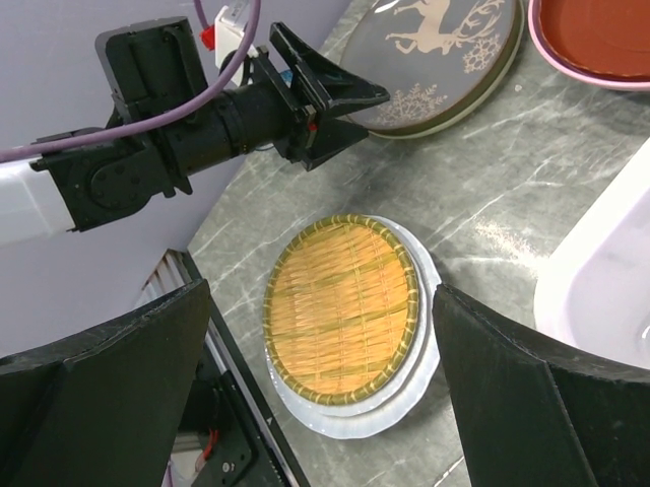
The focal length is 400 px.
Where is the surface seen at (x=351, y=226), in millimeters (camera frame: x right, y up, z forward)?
(19, 15, 391)

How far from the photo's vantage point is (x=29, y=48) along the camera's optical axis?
0.452 meters

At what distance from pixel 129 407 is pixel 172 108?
0.270 metres

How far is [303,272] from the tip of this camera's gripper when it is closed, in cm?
27.3

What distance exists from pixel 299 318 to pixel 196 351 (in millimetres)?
277

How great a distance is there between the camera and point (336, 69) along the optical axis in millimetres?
367

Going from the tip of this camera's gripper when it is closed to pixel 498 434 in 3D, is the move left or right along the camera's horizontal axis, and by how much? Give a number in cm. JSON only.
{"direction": "right", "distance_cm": 4.2}

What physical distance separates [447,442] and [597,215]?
247 mm

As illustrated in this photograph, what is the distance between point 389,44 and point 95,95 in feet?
1.245

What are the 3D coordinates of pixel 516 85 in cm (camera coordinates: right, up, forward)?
(17.7, 15.0, 38.2)

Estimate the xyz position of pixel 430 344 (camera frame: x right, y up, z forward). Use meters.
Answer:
(0.078, -0.083, 0.321)

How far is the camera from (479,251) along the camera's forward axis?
1.179ft

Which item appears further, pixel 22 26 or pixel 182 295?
pixel 22 26

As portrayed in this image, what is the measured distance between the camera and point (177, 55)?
29.4cm

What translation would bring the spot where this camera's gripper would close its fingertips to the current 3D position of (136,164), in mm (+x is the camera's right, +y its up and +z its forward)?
(-143, 77, 151)

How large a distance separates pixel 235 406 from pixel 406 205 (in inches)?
12.43

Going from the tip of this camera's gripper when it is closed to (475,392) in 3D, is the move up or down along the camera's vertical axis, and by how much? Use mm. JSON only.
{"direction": "down", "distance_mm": 21}

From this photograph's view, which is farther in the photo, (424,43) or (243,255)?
(243,255)

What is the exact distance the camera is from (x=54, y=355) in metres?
0.078

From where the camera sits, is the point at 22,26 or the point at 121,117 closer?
the point at 121,117

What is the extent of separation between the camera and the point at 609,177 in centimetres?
31.1

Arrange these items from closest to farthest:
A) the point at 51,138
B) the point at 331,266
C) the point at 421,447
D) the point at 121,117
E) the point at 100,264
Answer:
the point at 51,138, the point at 121,117, the point at 421,447, the point at 331,266, the point at 100,264

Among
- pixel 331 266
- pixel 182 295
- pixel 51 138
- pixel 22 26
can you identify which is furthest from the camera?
pixel 22 26

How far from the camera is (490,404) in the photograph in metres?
0.093

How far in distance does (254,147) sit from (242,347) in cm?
27.6

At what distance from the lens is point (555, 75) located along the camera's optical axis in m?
0.361

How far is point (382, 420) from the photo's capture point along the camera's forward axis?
327mm
